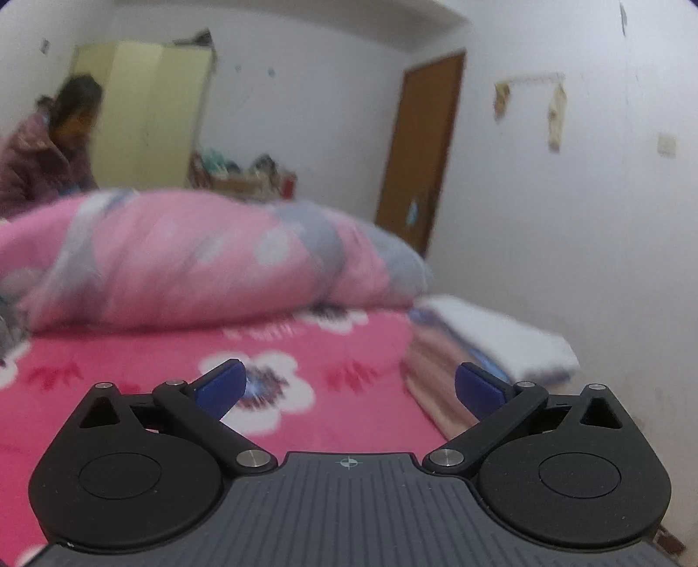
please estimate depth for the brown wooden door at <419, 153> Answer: Approx. 2.25 m
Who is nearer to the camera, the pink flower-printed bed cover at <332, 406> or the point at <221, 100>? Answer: The pink flower-printed bed cover at <332, 406>
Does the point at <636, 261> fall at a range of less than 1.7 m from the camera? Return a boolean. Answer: True
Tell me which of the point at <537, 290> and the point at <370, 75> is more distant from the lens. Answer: The point at <370, 75>
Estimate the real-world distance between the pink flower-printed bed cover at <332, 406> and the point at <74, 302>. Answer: Approx. 0.57 m
